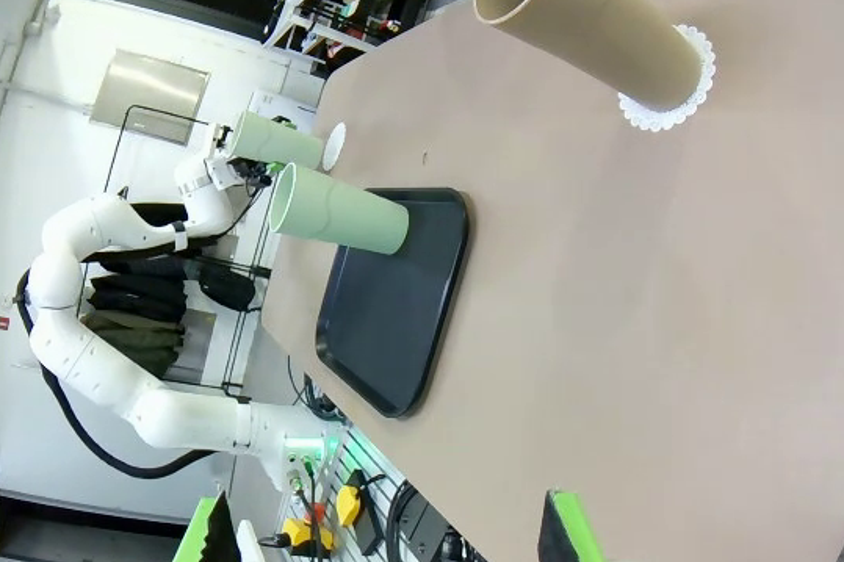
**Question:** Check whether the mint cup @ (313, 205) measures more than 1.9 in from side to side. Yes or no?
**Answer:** Yes.

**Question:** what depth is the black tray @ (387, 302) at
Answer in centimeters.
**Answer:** 71.2 cm.

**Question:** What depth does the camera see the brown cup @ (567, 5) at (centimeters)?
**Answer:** 27.5 cm.

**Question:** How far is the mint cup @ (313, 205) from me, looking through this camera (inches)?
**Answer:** 24.7 in.

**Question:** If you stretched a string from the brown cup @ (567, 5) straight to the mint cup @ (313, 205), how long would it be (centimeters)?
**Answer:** 39.8 cm.

